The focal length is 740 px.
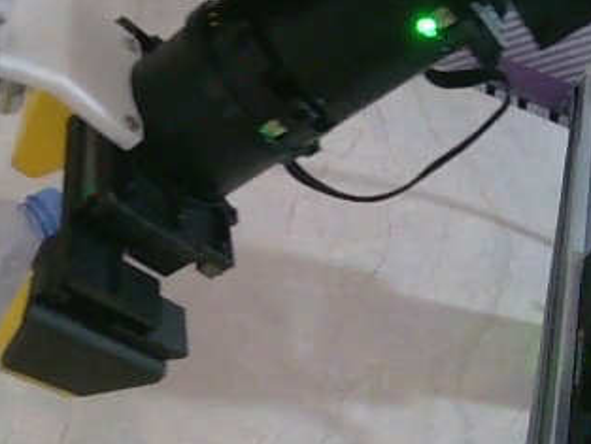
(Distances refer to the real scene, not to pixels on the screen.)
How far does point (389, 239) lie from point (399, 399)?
121mm

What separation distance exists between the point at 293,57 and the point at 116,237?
78 mm

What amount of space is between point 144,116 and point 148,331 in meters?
0.071

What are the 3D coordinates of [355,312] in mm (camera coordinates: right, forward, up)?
(37, 472, -57)

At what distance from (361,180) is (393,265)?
74mm

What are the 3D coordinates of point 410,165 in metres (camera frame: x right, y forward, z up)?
(0.084, 0.573, 0.041)

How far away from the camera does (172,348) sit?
0.822 feet

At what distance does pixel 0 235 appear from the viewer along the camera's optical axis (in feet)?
1.414

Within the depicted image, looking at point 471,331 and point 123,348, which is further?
point 471,331

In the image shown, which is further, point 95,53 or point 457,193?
point 457,193

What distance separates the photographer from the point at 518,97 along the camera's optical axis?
2.332ft

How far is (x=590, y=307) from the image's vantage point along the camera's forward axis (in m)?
0.521

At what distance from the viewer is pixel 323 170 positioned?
54.4cm

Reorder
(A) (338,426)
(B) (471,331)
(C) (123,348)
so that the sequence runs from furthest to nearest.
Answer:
(B) (471,331)
(A) (338,426)
(C) (123,348)

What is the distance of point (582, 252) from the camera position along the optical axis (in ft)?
1.856

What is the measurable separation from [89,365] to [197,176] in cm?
7.4

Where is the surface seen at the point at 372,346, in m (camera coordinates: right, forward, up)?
(0.046, 0.459, -0.077)

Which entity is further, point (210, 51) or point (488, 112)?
point (488, 112)

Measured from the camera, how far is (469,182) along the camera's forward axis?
1.904 feet

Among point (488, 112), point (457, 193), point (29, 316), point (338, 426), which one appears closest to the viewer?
point (29, 316)

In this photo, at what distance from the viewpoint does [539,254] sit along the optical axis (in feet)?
1.810

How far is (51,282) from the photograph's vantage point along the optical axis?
22.0cm

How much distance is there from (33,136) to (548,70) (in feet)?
1.762
